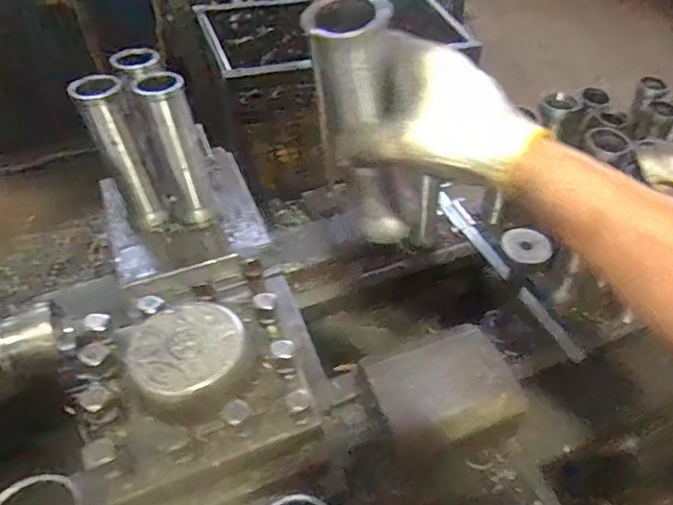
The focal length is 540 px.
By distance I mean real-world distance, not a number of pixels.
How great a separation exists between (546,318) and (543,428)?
14.8 centimetres

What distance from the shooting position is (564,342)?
675mm

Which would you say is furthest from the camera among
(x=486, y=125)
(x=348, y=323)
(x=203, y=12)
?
(x=203, y=12)

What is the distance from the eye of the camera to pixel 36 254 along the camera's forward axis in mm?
1435

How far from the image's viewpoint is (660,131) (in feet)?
2.497

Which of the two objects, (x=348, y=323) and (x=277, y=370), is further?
(x=348, y=323)

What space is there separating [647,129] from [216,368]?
73.8 centimetres

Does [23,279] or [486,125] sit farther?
[23,279]

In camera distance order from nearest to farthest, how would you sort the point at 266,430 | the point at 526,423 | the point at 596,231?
the point at 596,231
the point at 266,430
the point at 526,423

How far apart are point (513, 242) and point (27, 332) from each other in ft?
1.572

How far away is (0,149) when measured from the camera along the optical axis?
2.324m

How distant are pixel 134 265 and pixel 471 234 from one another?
0.469 m

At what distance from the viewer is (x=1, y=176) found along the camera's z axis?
7.713ft

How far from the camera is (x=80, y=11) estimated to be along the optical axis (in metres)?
2.011

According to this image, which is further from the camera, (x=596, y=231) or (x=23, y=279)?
(x=23, y=279)

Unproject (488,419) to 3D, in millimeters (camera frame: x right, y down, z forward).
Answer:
(147, 160, 492)

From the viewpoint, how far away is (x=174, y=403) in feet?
1.284

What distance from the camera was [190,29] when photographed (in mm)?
2080

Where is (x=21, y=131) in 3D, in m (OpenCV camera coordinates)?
(-1.202, -0.469, 2.327)

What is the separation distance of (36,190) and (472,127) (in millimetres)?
2408

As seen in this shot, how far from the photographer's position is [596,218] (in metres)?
0.316

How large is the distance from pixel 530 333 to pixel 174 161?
49.1cm

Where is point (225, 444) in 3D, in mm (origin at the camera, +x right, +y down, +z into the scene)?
(-77, 140, 402)
